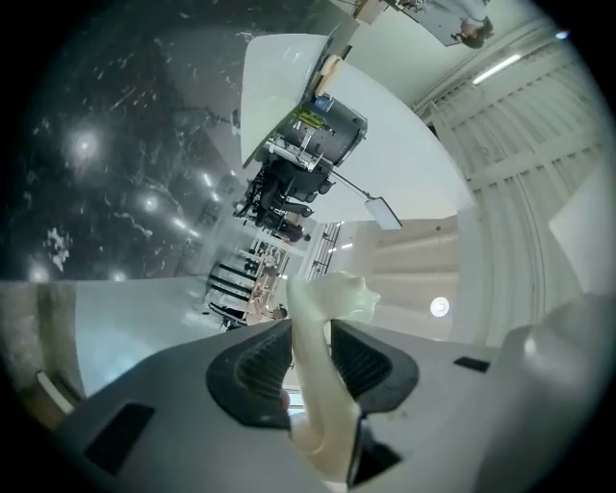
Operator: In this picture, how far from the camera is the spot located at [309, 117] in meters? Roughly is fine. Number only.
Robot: 0.5
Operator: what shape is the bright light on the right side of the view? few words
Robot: Round, like a disc
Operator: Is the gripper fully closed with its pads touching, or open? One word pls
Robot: Open
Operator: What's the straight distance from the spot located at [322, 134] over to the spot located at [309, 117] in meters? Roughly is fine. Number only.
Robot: 0.9
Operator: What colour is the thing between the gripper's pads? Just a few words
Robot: Off-white or cream
